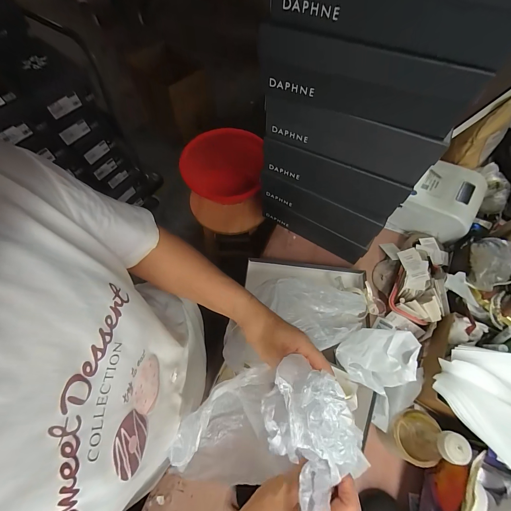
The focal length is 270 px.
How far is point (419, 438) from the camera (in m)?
0.431
